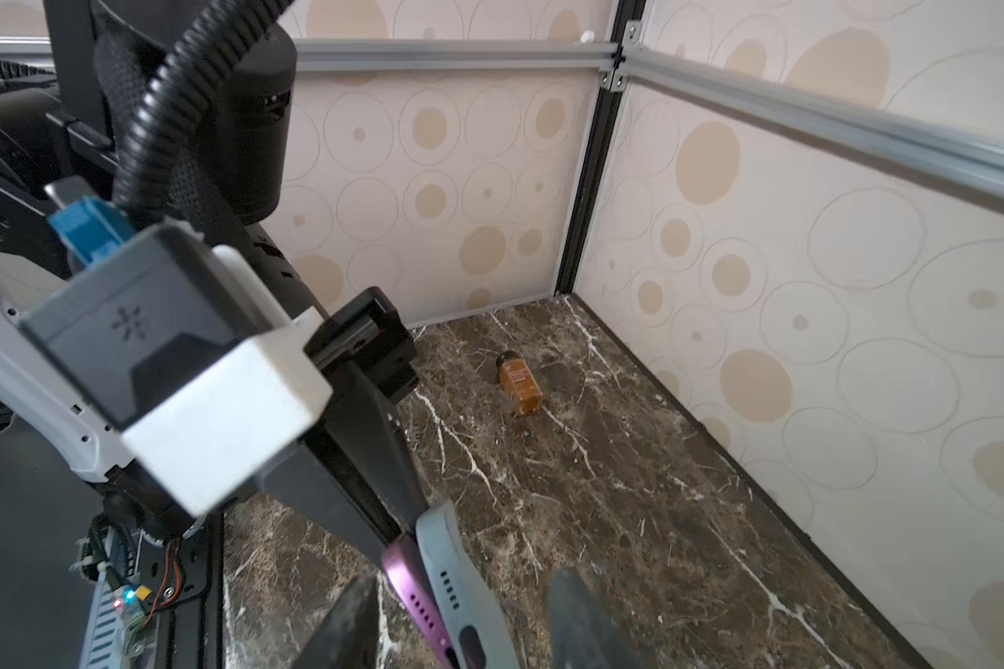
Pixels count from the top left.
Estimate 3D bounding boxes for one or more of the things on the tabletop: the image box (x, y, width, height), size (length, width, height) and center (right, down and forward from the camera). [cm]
- small orange bottle: [497, 350, 47, 67]; [9.6, 4.5, 4.4]; [2.3, 8.5, 68.3] cm

